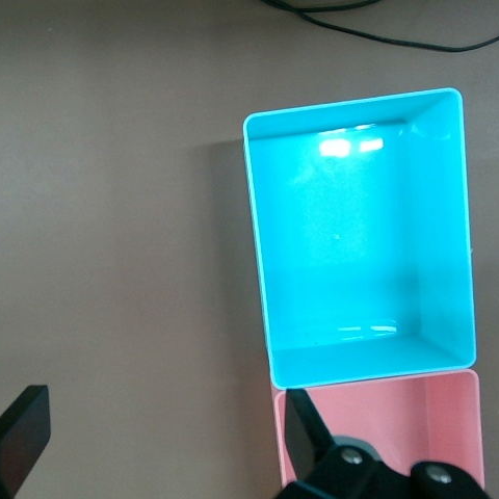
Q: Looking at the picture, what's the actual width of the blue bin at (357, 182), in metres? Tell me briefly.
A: Somewhere near 0.247 m.
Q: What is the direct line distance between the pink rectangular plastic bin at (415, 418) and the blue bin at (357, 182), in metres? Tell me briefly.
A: Looks like 0.342 m.
